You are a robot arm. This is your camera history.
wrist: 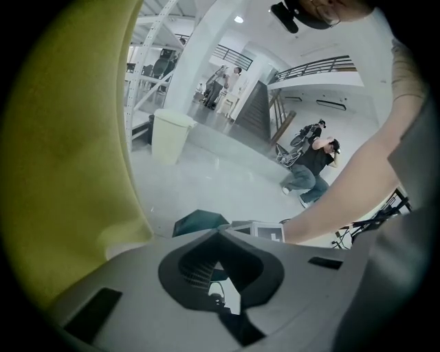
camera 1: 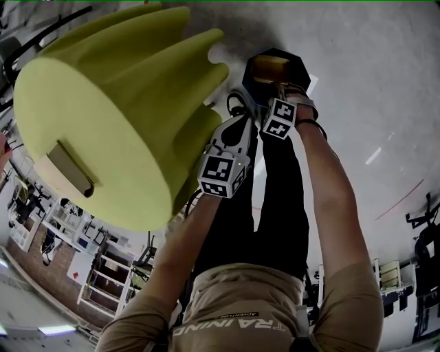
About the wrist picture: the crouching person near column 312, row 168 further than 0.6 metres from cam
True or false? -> True.
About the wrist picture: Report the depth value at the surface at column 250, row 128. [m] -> 2.99
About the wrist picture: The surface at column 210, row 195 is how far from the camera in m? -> 0.82
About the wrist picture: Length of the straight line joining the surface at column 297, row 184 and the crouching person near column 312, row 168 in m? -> 0.38
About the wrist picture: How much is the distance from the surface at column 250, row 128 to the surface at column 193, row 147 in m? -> 2.41
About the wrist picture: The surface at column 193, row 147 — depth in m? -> 1.26
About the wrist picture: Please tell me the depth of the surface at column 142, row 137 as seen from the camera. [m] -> 0.93
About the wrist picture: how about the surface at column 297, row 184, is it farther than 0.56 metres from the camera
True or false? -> True.
